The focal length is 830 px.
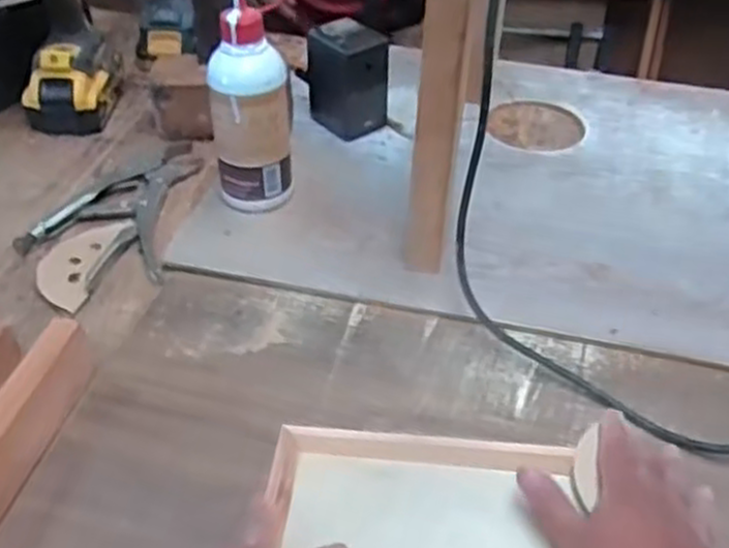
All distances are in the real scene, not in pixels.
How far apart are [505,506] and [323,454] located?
0.426 feet

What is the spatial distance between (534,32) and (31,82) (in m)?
1.407

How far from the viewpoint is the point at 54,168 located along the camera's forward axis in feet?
2.876

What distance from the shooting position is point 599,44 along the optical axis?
203.6 centimetres

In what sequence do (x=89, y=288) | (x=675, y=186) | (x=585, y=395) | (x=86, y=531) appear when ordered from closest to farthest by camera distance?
1. (x=86, y=531)
2. (x=585, y=395)
3. (x=89, y=288)
4. (x=675, y=186)

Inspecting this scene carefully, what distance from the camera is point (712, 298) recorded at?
0.719 m

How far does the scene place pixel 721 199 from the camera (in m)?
0.828

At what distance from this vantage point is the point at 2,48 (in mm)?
917

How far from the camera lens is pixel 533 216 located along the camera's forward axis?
789 millimetres

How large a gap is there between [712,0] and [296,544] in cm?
175.0

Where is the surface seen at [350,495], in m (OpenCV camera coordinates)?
(-0.010, 0.150, 0.556)

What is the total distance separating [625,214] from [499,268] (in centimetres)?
16.3

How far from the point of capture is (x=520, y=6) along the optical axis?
1977 mm

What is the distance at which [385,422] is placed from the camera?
2.047 ft

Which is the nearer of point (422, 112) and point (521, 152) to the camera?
point (422, 112)

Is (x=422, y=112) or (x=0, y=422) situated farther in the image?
(x=422, y=112)

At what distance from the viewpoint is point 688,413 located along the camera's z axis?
2.054 ft

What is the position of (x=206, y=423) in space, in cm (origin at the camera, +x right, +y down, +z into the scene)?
(-11.9, 11.3, 62.2)

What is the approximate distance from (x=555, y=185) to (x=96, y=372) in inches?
18.67

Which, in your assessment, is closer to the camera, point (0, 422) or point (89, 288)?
point (0, 422)

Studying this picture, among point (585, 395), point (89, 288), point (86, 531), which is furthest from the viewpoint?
point (89, 288)

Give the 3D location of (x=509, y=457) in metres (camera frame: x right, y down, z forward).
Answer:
(0.100, 0.127, 0.572)

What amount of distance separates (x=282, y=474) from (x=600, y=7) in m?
1.739
